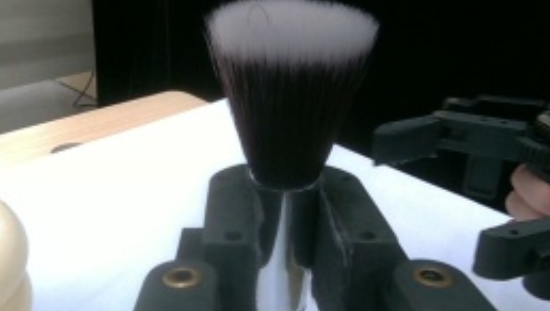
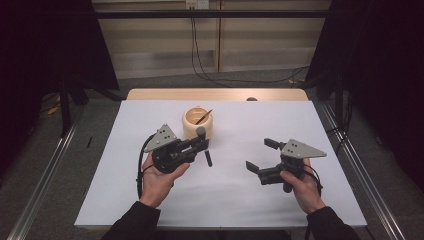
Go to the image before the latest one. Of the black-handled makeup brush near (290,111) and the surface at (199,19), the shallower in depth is the black-handled makeup brush near (290,111).
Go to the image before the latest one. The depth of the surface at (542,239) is eighteen centimetres.
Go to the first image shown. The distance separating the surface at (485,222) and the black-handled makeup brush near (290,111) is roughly forty-seven centimetres.
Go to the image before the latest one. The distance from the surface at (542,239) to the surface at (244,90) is sixteen centimetres.
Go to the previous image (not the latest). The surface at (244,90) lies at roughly eight centimetres from the camera.
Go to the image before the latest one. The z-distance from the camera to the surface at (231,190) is nine centimetres.
